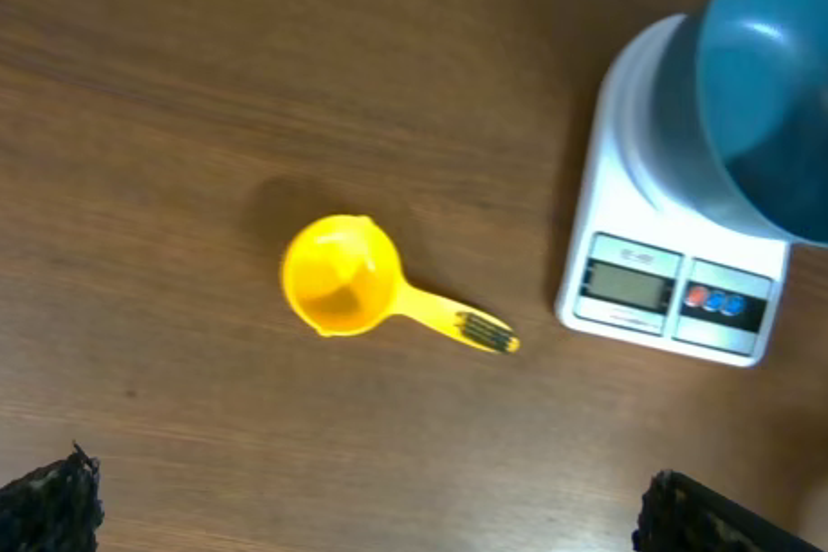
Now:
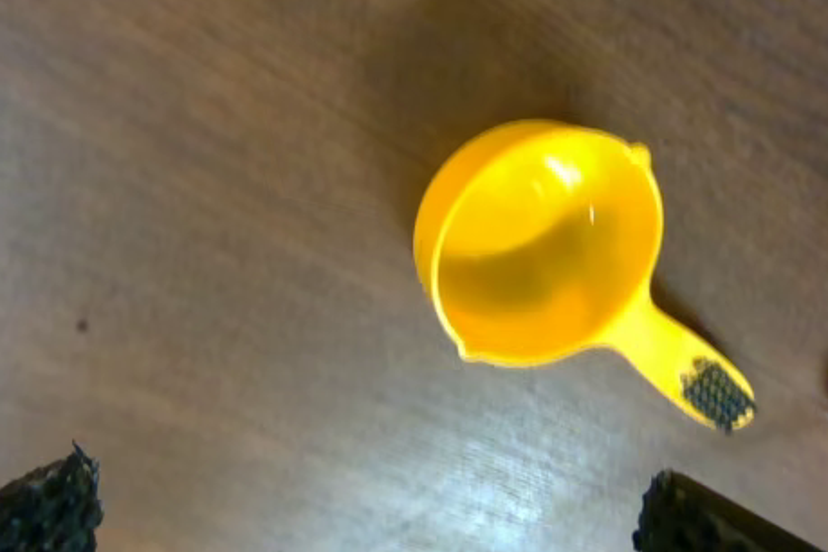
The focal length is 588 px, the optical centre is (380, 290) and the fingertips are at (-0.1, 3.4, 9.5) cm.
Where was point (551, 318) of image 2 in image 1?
[365, 309]
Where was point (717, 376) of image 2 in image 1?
[476, 320]
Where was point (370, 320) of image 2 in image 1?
[281, 346]
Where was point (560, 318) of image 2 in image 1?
[369, 308]
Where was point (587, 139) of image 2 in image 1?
[334, 219]
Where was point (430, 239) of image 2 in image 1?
[287, 289]
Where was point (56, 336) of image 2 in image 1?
[117, 404]
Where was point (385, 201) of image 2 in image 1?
[270, 283]
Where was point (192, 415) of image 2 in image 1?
[201, 431]
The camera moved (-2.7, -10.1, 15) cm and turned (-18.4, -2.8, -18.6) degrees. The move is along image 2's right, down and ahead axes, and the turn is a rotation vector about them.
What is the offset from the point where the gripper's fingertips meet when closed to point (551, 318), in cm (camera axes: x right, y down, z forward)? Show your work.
In image 1: (365, 309)
Lens distortion: small
Without the rotation = (365, 309) rotated by (18.4, 2.8, 18.6) degrees = (419, 117)
Shift in y = 117 − 318 = -201 px
Pixels from centre = 117 − 290 = -173 px
Depth = (focal length × move down − pixels from centre × move ahead) ÷ shift = (588 × (-10.1) − (-173) × 15) ÷ (-201) = (-5938.8 − (-2595)) ÷ (-201) = -3343.8 ÷ (-201) = 16.6 cm
Right of the camera = (x − centre x) × depth ÷ focal length = (551 − 380) × 16.6 ÷ 588 = 4.8 cm
Down from the camera = (y − centre y) × depth ÷ focal length = (318 − 290) × 16.6 ÷ 588 = 0.8 cm
From the fingertips = (right, down, depth) − fingertips = (4.8, 0.8, 16.6) − (-0.1, 3.4, 9.5) = (4.9, -2.6, 7.1) cm
If I closed now, would that point be between the fingertips? no
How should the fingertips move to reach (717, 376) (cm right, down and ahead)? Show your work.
In image 1: (476, 320)
Lens distortion: small
Without the rotation = (476, 320) rotated by (18.4, 2.8, 18.6) degrees = (525, 166)
Shift in y = 166 − 376 = -210 px
Pixels from centre = 166 − 290 = -124 px
Depth = (focal length × move down − pixels from centre × move ahead) ÷ shift = (588 × (-10.1) − (-124) × 15) ÷ (-210) = (-5938.8 − (-1860)) ÷ (-210) = -4078.8 ÷ (-210) = 19.4 cm
Right of the camera = (x − centre x) × depth ÷ focal length = (717 − 380) × 19.4 ÷ 588 = 11.1 cm
Down from the camera = (y − centre y) × depth ÷ focal length = (376 − 290) × 19.4 ÷ 588 = 2.8 cm
From the fingertips = (right, down, depth) − fingertips = (11.1, 2.8, 19.4) − (-0.1, 3.4, 9.5) = (11.2, -0.6, 9.9) cm
If I closed now, would that point be between the fingertips? no
